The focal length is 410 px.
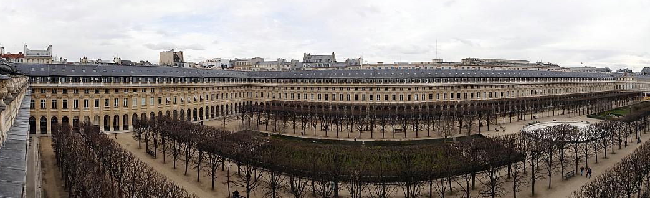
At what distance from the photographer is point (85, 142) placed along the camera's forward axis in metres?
35.8

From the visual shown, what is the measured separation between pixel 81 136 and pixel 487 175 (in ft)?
124

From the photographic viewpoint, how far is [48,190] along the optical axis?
27296mm

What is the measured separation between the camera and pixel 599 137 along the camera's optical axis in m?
44.0

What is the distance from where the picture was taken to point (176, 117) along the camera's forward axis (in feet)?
204

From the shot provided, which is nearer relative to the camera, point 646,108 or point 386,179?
point 386,179

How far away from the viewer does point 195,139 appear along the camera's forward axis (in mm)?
37097

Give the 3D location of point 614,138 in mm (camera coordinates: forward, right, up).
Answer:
(51480, 33860, -4685)

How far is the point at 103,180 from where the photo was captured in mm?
24003

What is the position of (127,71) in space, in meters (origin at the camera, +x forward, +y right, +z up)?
(60.95, -30.14, 4.24)

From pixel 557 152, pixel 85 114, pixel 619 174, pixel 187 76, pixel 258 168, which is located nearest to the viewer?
pixel 619 174

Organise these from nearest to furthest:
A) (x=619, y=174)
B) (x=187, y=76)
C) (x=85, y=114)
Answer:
(x=619, y=174)
(x=85, y=114)
(x=187, y=76)

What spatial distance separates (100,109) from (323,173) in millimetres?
42951

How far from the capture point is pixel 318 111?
7410 cm

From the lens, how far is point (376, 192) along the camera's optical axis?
28.1 metres

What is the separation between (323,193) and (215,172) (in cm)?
1370

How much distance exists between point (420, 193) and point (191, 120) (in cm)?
4988

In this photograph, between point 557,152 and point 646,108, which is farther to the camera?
point 646,108

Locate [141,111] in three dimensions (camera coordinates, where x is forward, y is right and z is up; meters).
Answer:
(61.00, -28.05, -1.94)

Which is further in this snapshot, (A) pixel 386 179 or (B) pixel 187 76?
(B) pixel 187 76

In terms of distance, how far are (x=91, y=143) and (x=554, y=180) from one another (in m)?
38.6

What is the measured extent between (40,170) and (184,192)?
13.8m

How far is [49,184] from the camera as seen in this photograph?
1136 inches
